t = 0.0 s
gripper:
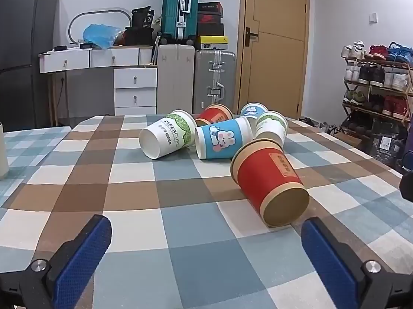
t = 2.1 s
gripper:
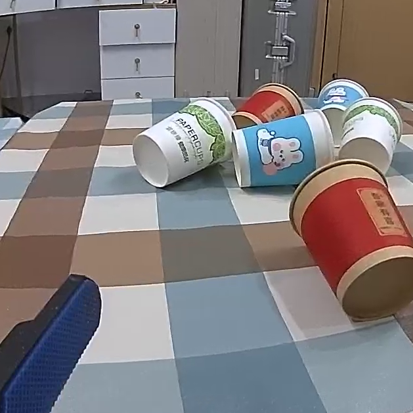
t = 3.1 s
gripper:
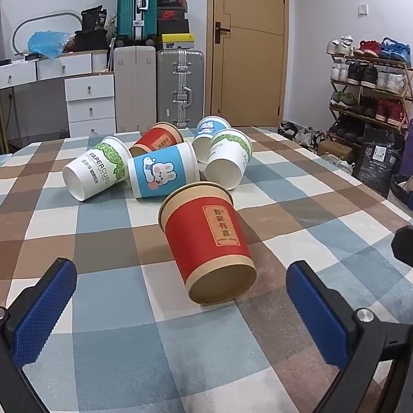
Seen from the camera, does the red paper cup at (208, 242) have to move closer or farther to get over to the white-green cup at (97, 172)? Farther.
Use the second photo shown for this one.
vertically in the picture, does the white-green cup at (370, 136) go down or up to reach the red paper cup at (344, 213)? Down.
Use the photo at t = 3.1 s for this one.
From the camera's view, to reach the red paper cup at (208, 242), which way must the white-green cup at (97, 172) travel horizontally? Right.
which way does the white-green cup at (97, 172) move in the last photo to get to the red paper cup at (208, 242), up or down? Down.
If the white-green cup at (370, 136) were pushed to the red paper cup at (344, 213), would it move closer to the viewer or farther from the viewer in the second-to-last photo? Closer.
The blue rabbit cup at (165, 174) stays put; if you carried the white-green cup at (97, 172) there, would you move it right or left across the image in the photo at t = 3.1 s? Right.
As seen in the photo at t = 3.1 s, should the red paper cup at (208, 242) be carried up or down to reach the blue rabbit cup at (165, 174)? Up.
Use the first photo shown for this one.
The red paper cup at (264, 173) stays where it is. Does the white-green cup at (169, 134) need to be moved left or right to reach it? Right.
